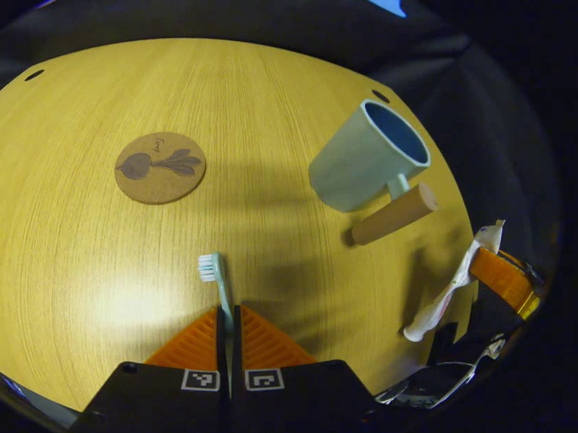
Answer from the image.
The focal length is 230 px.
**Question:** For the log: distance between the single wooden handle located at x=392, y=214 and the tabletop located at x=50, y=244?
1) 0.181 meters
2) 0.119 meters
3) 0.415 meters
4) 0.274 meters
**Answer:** 4) 0.274 meters

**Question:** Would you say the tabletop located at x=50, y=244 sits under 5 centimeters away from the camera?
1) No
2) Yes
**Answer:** 1) No

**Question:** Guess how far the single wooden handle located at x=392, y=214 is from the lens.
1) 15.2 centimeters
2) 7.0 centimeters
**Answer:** 1) 15.2 centimeters

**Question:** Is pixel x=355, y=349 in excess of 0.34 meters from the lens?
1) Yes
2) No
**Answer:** 2) No

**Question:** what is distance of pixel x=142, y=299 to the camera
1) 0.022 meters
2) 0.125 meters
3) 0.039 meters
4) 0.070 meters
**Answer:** 2) 0.125 meters

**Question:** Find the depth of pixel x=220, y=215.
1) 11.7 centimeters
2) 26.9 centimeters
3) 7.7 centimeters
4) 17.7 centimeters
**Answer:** 4) 17.7 centimeters

